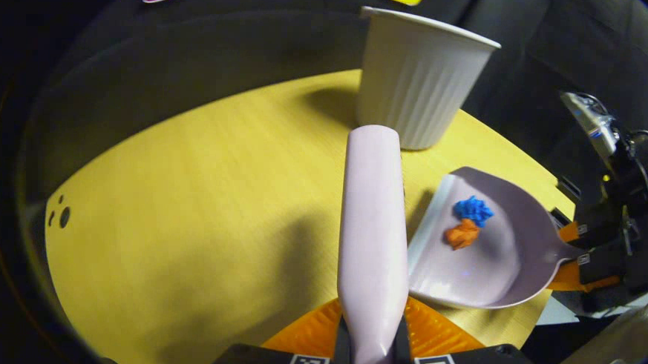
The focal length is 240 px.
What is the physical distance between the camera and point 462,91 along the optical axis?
28.0cm

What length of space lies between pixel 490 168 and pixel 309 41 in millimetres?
466

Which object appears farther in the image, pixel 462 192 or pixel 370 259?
pixel 462 192

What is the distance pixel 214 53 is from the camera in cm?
31.7

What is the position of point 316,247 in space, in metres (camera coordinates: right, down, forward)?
(-0.010, 0.083, 0.256)

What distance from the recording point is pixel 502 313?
18.4 centimetres

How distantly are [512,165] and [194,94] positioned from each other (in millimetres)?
653

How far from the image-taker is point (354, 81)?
556mm

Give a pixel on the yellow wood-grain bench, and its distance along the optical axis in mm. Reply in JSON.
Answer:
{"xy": [193, 230], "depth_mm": 258}

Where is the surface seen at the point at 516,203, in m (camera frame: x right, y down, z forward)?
(0.257, 0.031, 0.242)

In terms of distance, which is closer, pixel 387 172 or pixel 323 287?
pixel 387 172

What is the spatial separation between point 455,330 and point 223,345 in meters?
0.219

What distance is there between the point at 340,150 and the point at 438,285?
10.28 inches

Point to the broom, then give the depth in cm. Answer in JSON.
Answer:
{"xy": [371, 230], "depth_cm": 11.6}

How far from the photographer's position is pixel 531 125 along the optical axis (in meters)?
0.607

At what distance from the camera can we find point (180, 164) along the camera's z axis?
330mm

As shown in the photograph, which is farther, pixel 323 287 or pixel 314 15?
pixel 314 15

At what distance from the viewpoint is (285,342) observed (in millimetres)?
84

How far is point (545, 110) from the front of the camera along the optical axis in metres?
0.524
